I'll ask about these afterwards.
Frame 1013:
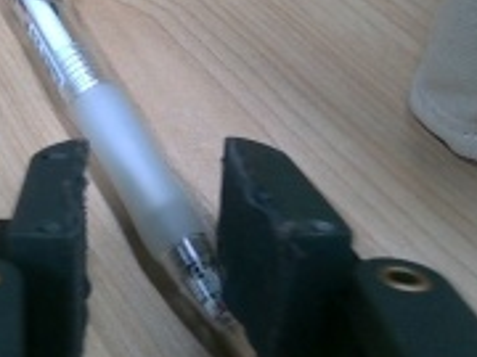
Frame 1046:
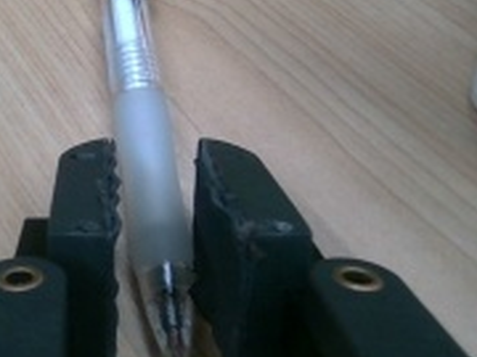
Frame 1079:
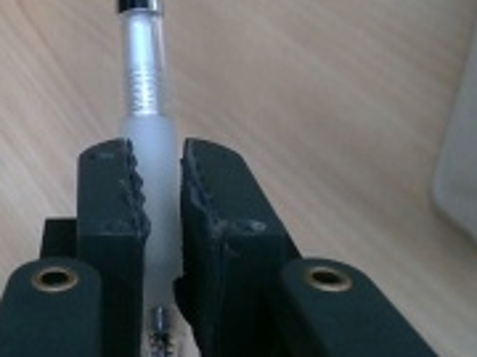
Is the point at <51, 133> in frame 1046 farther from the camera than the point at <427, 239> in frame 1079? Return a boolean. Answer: false
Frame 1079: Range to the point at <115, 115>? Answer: around 159 millimeters
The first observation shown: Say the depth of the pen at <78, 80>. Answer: around 115 millimeters
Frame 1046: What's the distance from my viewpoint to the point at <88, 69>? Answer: around 132 millimeters
